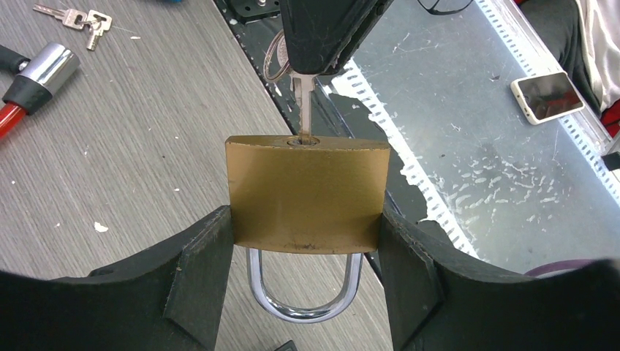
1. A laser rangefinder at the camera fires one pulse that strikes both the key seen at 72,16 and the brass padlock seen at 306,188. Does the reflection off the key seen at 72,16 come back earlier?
no
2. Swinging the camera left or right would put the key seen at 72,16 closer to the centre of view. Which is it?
left
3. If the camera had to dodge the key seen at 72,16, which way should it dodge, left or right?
right
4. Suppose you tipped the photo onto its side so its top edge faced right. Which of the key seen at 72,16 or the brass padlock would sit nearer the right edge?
the key
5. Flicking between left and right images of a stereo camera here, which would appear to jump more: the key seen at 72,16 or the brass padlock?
the brass padlock
